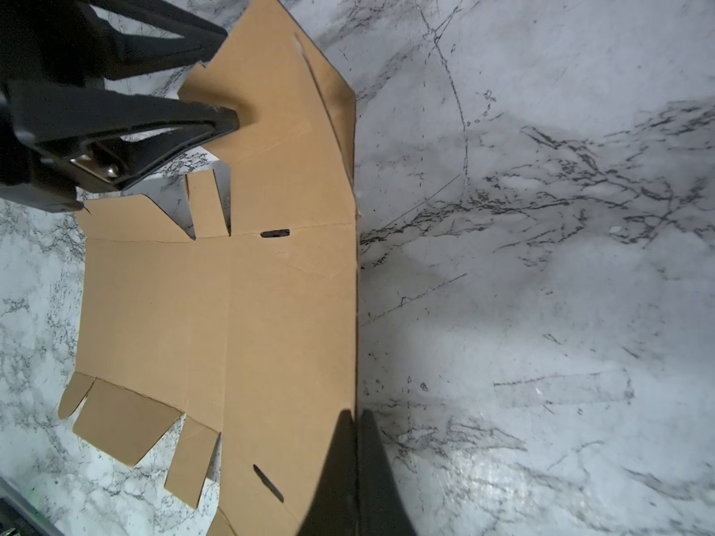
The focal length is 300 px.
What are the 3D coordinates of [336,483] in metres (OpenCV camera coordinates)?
(-0.005, 0.044, 0.067)

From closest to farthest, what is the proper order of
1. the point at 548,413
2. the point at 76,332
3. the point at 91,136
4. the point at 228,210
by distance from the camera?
the point at 91,136 < the point at 548,413 < the point at 228,210 < the point at 76,332

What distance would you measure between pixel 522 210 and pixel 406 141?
7.9cm

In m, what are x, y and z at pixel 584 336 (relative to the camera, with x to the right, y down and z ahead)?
(0.109, 0.031, 0.145)

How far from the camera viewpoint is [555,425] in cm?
14.9

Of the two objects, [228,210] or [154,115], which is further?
[228,210]

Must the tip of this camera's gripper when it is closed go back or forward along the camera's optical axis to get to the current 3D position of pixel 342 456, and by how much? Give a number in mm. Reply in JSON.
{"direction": "back", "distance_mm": 22}

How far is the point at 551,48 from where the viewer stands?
155 millimetres

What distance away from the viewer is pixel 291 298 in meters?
0.17

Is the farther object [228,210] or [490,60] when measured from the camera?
[228,210]

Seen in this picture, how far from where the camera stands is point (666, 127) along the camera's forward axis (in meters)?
0.13

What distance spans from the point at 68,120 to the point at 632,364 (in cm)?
25.7

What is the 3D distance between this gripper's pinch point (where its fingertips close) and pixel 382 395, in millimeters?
99

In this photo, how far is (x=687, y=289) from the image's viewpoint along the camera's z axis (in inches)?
5.09

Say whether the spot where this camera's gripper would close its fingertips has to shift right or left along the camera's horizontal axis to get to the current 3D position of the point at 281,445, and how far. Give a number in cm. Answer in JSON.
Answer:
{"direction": "left", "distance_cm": 4.3}

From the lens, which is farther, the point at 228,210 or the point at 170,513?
the point at 170,513

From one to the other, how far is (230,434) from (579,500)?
20.6 cm

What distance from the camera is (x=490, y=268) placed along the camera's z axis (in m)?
0.16

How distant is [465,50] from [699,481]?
22.4cm

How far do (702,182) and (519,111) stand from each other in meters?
0.08

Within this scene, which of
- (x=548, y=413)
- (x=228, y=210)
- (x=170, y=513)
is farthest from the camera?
(x=170, y=513)

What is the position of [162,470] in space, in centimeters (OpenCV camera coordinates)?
(-17.8, 17.3, 28.2)

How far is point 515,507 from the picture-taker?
6.13 inches

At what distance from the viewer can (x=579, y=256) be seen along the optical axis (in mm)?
147

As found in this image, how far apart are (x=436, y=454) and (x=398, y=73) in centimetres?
22.1

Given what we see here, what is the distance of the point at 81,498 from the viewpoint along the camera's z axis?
1.129ft

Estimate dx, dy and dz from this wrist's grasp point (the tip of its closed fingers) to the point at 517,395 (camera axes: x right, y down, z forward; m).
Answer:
(0.083, 0.015, 0.061)
